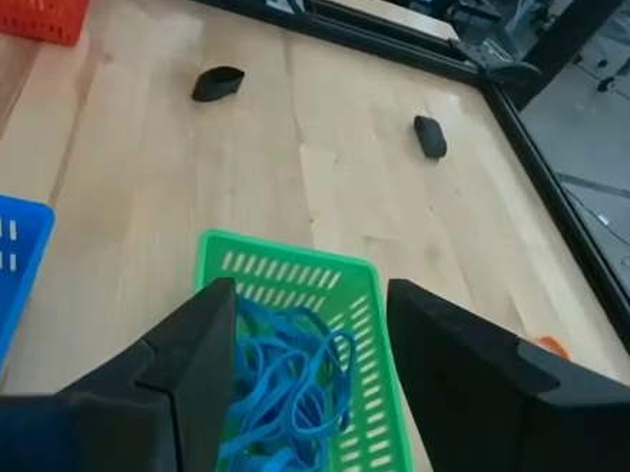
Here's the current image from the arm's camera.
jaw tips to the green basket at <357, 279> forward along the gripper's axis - 6.3 inches
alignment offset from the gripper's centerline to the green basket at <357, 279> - right by 1.9 inches / down by 3.3 inches
